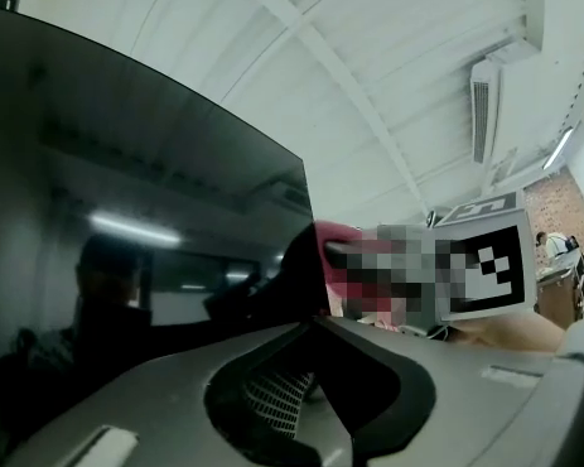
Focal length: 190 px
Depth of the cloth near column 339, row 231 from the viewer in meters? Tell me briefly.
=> 0.21 m.
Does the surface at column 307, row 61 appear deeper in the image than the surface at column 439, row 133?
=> No.
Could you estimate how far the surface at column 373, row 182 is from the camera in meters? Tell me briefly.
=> Close to 2.46 m.
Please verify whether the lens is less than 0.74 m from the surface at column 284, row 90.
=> No.
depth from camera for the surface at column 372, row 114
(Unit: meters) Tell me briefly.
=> Its depth is about 1.39 m.
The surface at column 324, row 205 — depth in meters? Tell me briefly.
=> Its depth is about 2.93 m.
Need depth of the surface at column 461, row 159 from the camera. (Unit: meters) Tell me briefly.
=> About 2.04 m from the camera.
